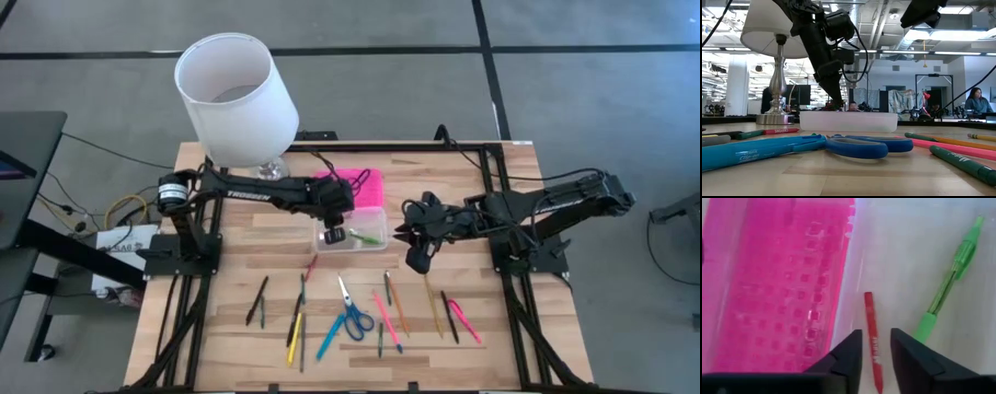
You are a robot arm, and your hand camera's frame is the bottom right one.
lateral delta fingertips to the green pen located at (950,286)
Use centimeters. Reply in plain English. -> The arm's lateral step to align the jaws with the green pen located at (950,286) is 6.7 cm right.
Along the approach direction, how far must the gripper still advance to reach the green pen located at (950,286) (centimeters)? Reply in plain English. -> To be level with the green pen located at (950,286), the gripper must still advance 6.3 cm.
